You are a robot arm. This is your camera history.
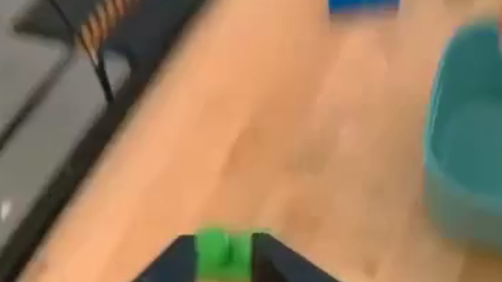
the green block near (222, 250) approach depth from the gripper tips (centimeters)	17.4
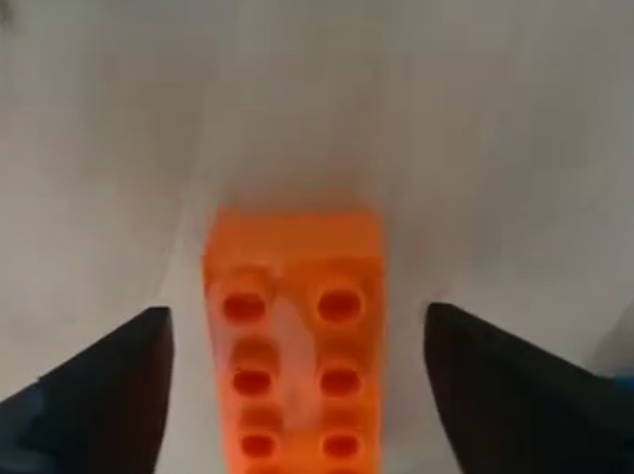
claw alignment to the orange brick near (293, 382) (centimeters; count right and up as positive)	(-0.1, -0.7)
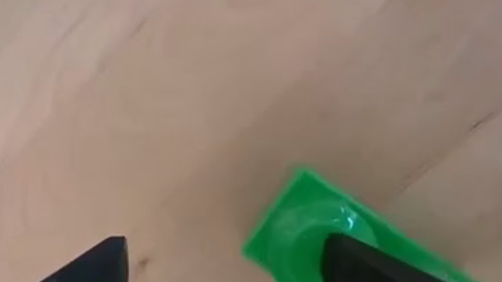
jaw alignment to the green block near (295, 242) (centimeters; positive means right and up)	(+1.8, +0.1)
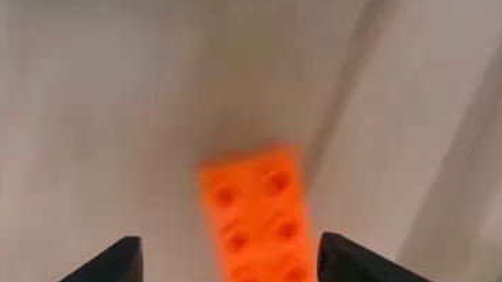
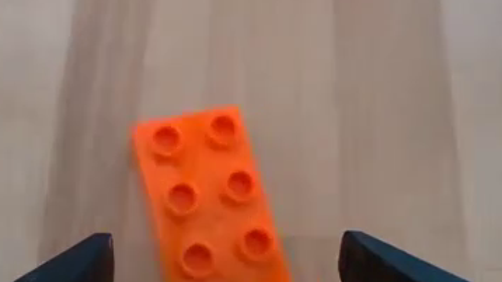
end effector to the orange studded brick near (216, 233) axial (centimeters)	0.6
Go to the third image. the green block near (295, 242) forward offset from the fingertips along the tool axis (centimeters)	0.7
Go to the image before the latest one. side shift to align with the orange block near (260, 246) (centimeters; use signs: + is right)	+1.3
